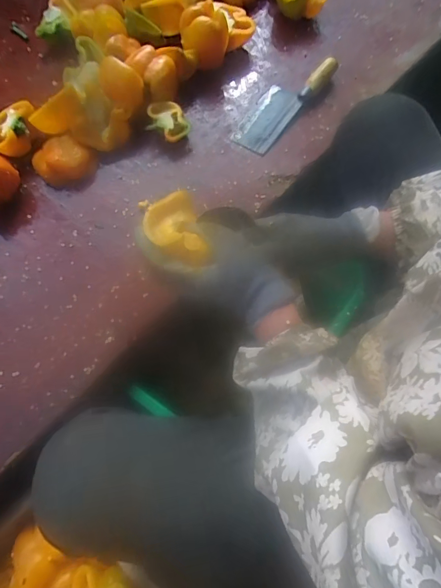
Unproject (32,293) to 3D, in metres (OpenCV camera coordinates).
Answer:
(-0.249, 0.000, 0.492)

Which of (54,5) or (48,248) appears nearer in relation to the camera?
(48,248)

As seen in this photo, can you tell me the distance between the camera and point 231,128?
0.617 m

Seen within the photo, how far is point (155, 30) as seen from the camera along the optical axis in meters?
0.634

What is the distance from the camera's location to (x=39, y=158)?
54.4 centimetres

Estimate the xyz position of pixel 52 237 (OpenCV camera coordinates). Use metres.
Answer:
(-0.237, -0.079, 0.523)

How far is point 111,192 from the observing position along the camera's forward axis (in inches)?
21.87

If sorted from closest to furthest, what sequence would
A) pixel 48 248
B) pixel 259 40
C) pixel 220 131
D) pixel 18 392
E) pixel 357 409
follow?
pixel 357 409 → pixel 18 392 → pixel 48 248 → pixel 220 131 → pixel 259 40

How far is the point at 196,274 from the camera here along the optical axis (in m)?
0.365

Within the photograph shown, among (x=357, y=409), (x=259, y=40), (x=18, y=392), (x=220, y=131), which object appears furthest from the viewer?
(x=259, y=40)

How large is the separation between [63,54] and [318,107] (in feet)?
1.486

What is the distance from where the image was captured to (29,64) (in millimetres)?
638

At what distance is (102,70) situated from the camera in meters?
0.554

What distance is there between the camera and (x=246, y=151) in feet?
1.947

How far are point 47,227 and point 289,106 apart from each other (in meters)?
0.432

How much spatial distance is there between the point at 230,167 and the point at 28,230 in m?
0.314

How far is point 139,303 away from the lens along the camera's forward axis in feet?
1.621

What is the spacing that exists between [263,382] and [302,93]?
515 mm

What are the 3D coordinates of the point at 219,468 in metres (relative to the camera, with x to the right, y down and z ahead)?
(-0.001, 0.159, 0.338)

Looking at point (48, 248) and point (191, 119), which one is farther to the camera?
point (191, 119)

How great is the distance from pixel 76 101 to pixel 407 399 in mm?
560

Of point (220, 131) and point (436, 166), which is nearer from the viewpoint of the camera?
point (436, 166)

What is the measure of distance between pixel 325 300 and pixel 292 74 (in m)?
0.415
